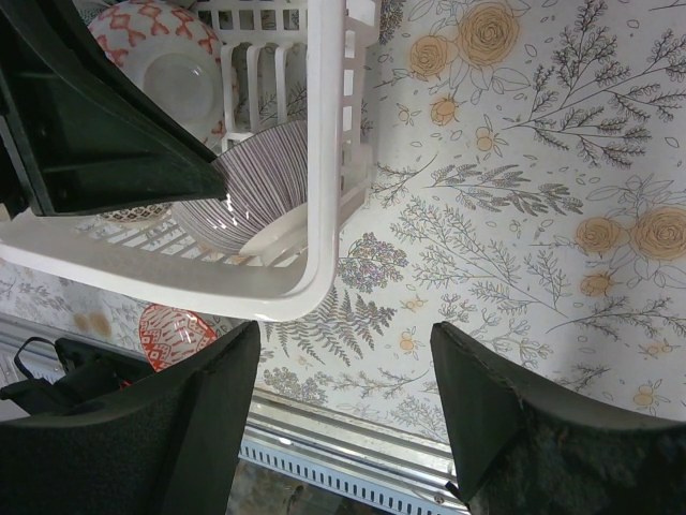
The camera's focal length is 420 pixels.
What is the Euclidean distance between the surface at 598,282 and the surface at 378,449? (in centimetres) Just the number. 29.1
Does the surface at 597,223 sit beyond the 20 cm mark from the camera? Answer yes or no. yes
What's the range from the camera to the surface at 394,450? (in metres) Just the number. 0.459
